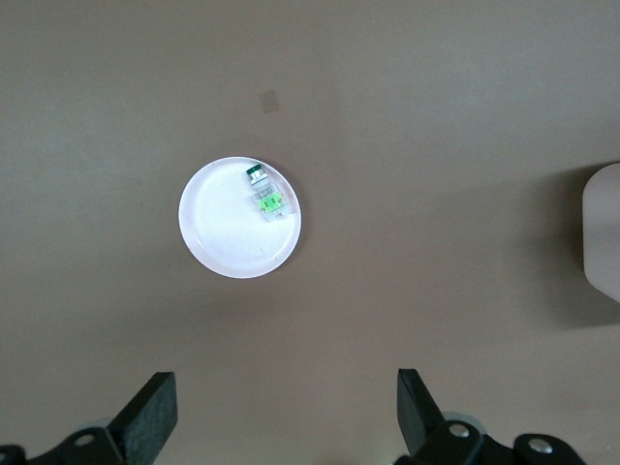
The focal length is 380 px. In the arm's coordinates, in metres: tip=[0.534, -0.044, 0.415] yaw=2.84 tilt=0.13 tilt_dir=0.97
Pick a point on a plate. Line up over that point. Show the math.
Plate: at (227, 232)
Going straight down, the gripper lands at: (316, 218)
Offset right in the image: about -0.140 m
Offset up in the image: about -0.022 m
Image right, in the arm's axes = (cos(yaw), sin(yaw)) = (cos(2.84), sin(2.84)) = (-0.955, 0.297)
Image up, in the arm's axes = (-sin(yaw), cos(yaw)) = (-0.297, -0.955)
Move = offset right * image right + offset up * image up = -0.140 * (-0.955, 0.297) + (-0.022) * (-0.297, -0.955) = (0.140, -0.021) m
New position = tip + move = (0.534, -0.044) + (0.140, -0.021) = (0.674, -0.065) m
Length of the move = sqrt(0.140^2 + (-0.021)^2) = 0.142 m
Lined up before the move (within 0.02 m)? 0.142 >= 0.02, so no
